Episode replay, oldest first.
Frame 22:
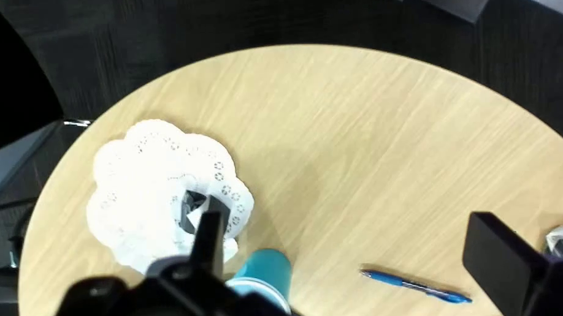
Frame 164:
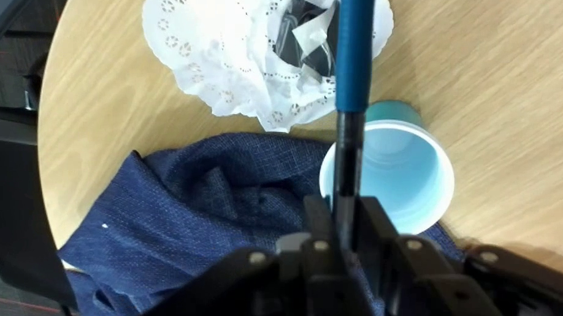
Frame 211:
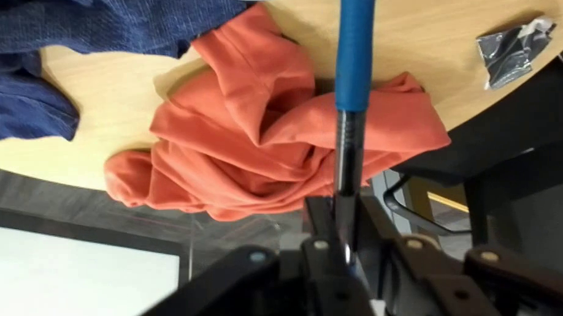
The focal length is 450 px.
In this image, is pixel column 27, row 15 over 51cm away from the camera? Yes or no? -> no
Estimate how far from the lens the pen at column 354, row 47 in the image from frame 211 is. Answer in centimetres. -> about 15.1cm
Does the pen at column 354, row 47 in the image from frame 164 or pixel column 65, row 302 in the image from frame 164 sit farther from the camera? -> pixel column 65, row 302 in the image from frame 164
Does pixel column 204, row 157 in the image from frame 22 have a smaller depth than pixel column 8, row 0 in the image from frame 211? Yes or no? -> no
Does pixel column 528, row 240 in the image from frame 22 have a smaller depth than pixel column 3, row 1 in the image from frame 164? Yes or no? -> yes
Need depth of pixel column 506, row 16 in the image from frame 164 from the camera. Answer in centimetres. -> about 38.8cm
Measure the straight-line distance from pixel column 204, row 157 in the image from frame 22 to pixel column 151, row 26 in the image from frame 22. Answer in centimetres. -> about 84.0cm
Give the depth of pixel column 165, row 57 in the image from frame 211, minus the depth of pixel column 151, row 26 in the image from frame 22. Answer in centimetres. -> -76.4cm
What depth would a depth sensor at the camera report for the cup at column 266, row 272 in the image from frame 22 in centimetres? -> about 52.8cm
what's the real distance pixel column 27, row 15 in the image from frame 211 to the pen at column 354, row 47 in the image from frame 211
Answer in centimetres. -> about 36.1cm
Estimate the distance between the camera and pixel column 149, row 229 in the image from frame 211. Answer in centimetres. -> about 321.4cm
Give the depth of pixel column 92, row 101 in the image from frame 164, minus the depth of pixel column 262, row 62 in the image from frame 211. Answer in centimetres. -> 8.2cm
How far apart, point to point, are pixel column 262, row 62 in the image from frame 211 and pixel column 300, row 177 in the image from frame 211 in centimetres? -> about 21.3cm
